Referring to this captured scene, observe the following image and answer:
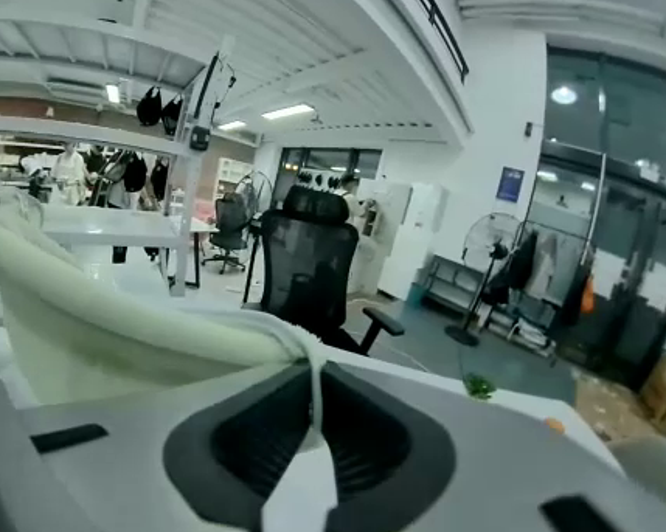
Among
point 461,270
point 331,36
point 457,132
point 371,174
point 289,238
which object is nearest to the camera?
point 289,238

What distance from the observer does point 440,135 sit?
10.000 ft

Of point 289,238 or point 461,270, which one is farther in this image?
point 461,270

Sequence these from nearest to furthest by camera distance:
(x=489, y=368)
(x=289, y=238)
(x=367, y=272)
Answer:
(x=289, y=238), (x=489, y=368), (x=367, y=272)

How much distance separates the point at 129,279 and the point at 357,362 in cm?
133.1

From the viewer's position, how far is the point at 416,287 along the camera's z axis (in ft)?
10.028

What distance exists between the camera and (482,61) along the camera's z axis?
8.013 ft

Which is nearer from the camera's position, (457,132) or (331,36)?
(331,36)

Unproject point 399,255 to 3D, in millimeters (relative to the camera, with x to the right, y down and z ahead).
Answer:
(933, -146, 3208)

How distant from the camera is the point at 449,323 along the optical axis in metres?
2.768

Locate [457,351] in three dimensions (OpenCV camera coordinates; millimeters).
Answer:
(1249, 865, 2164)

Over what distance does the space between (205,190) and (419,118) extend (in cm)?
458.4

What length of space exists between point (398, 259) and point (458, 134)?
1868 millimetres

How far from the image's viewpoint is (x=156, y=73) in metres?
0.822

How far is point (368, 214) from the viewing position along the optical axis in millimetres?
3514

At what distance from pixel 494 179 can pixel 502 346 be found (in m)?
2.104

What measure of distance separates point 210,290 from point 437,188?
317.9 cm

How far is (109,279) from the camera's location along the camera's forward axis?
3.185ft

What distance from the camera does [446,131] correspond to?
2.545 metres

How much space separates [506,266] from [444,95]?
2.083m

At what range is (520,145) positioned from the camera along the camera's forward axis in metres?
2.370

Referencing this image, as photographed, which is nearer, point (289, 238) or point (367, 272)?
point (289, 238)

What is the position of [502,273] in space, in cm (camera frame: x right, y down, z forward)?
(205.6, 11.8, 252.8)
